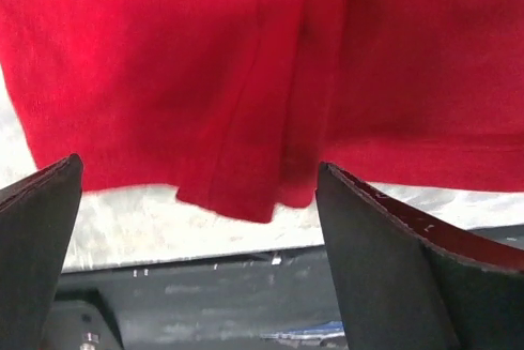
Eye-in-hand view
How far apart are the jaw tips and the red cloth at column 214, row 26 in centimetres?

Approximately 5.2 cm

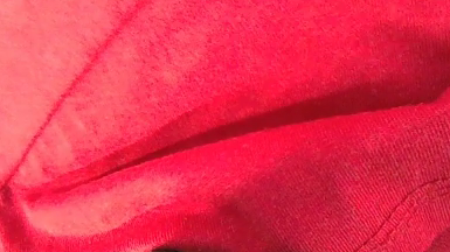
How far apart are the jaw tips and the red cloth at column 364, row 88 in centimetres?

Approximately 6.3 cm

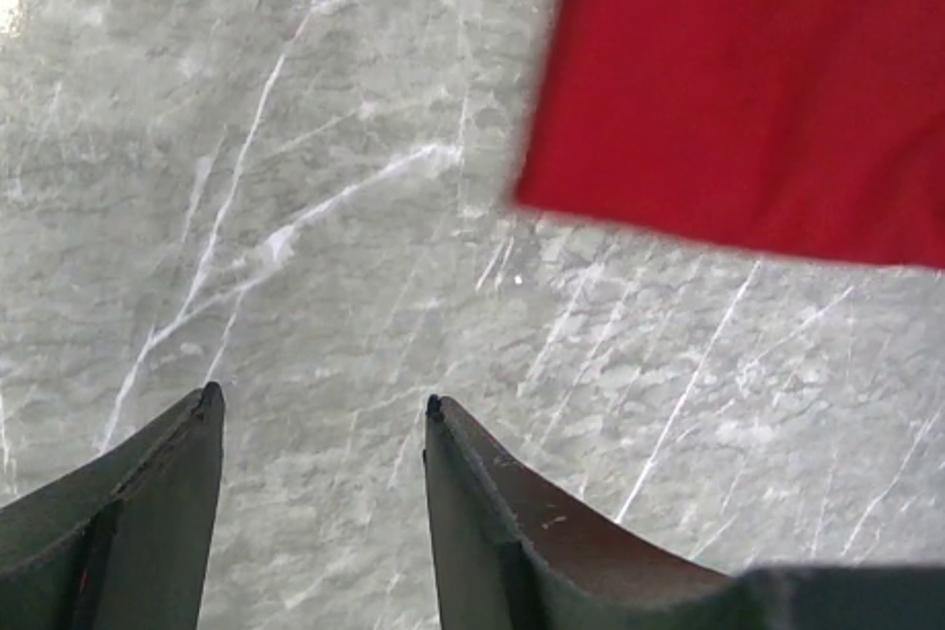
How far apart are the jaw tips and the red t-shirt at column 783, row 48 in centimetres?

Approximately 32.7 cm

